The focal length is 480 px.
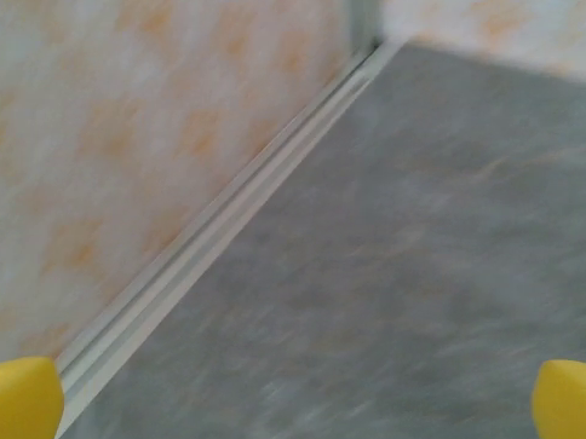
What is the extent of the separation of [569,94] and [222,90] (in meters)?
0.32

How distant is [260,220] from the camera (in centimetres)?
39.7

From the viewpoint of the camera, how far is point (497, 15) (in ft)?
1.54

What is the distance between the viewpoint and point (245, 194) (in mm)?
434

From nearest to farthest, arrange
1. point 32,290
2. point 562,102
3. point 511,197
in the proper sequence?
1. point 32,290
2. point 511,197
3. point 562,102

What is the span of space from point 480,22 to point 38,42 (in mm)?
412

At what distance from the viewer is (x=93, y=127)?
0.34 m

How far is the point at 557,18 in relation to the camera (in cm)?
43.7

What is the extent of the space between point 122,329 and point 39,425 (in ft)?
0.93

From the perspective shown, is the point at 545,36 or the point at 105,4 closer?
the point at 105,4

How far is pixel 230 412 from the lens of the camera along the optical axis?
0.30 m

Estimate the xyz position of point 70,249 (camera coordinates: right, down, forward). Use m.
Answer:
(-0.171, 0.023, 0.366)

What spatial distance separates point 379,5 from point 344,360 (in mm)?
409

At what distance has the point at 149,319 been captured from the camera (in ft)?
1.16

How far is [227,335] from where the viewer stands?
336 mm

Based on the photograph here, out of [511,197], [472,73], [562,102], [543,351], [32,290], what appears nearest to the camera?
[543,351]

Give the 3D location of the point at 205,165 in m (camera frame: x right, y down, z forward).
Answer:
(-0.083, -0.052, 0.452)

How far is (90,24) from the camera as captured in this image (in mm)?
306

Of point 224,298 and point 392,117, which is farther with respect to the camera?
point 392,117

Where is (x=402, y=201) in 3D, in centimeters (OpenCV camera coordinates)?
(8.9, -1.5, 38.8)

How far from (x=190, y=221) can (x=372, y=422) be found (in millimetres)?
254

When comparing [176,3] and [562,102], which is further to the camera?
[562,102]

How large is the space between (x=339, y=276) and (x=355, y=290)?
0.055ft
